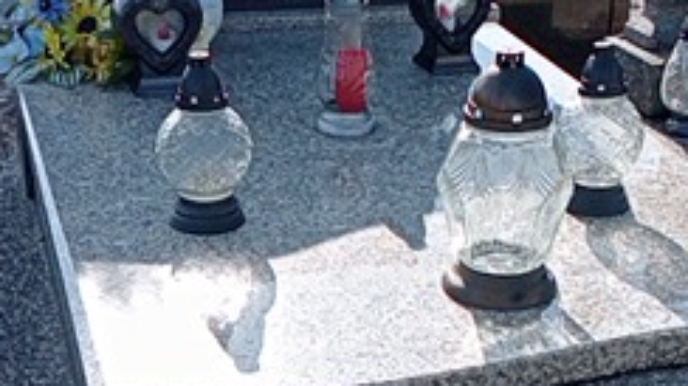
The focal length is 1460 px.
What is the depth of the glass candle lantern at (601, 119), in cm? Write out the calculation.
Endpoints: (595, 44), (617, 217)
Actual size: about 23.4 cm
Size in the image = sqrt((617 - 595)^2 + (217 - 44)^2) = 174 px
Depth = focal length * actual size / size in the image = 1460 * 23.4 / 174 = 196.3 cm
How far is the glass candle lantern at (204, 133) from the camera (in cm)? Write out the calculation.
Endpoints: (204, 52), (186, 234)
Actual size: about 25.5 cm
Size in the image = sqrt((204 - 186)^2 + (234 - 52)^2) = 183 px
Depth = focal length * actual size / size in the image = 1460 * 25.5 / 183 = 203.4 cm
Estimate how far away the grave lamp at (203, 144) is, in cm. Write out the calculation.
Endpoints: (203, 52), (184, 234)
Actual size: about 25.5 cm
Size in the image = sqrt((203 - 184)^2 + (234 - 52)^2) = 183 px
Depth = focal length * actual size / size in the image = 1460 * 25.5 / 183 = 203.4 cm
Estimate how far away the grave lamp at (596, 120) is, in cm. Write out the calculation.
Endpoints: (594, 44), (613, 218)
Actual size: about 23.4 cm
Size in the image = sqrt((613 - 594)^2 + (218 - 44)^2) = 175 px
Depth = focal length * actual size / size in the image = 1460 * 23.4 / 175 = 195.2 cm
